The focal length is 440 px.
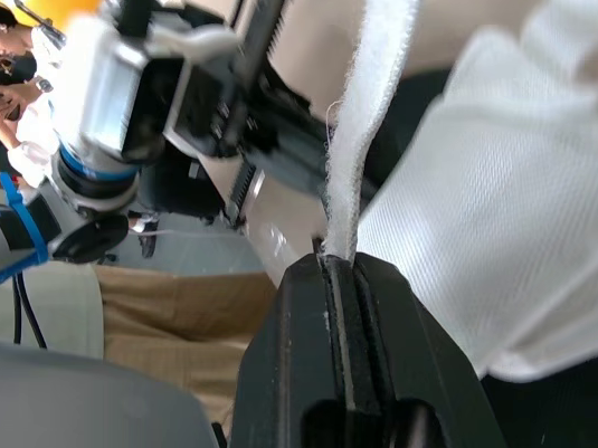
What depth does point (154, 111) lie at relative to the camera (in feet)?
0.574

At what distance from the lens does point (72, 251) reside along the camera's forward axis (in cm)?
35.9

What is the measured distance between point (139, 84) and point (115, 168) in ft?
0.482

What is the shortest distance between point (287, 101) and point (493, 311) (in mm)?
131

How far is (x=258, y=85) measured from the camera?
186 mm

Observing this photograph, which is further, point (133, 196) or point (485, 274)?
point (133, 196)

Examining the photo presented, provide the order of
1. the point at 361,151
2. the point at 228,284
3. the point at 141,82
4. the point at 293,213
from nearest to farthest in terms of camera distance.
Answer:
the point at 361,151 → the point at 141,82 → the point at 293,213 → the point at 228,284

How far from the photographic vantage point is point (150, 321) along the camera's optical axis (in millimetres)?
779

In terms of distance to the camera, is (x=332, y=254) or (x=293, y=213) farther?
(x=293, y=213)

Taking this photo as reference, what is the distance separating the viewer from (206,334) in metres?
0.847

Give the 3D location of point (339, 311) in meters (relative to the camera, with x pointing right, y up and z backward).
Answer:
(0.006, -0.014, -0.068)

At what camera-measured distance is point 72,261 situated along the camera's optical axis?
14.68 inches

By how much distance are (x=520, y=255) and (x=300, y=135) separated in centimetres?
10.9

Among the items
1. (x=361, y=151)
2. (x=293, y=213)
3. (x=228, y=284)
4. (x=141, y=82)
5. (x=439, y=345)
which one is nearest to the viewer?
(x=439, y=345)

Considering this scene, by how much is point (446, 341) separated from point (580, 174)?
64mm

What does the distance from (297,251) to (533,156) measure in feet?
0.556

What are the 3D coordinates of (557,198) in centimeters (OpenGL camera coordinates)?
(6.2, 0.6, -10.3)

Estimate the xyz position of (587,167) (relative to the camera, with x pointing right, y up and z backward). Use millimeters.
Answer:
(68, 13, -100)

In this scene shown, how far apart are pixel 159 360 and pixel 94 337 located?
111mm

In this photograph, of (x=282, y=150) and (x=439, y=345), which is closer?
(x=439, y=345)

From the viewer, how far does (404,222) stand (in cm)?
13.7

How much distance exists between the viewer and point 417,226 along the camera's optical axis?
0.433 ft

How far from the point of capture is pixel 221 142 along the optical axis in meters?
0.188
